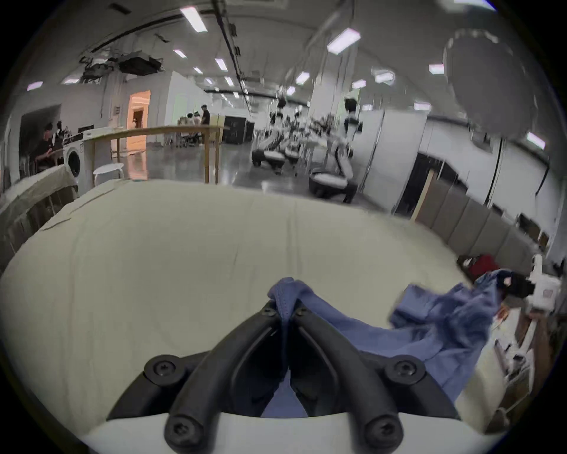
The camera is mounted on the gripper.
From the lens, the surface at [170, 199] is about 51.5 cm away.
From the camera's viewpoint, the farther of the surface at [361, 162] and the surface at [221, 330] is the surface at [361, 162].
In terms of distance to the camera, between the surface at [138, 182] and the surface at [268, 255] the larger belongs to the surface at [138, 182].
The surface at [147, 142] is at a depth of 442.4 cm.
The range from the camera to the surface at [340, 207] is 80.5 cm.
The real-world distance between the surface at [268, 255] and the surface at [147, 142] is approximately 729.8 cm.
